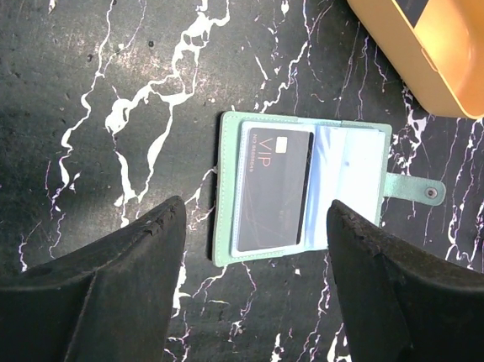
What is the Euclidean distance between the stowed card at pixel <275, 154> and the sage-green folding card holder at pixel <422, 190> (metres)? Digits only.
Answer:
0.145
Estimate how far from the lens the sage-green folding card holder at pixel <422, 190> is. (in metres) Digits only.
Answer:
0.310
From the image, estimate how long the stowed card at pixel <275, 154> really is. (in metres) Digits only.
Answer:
0.090
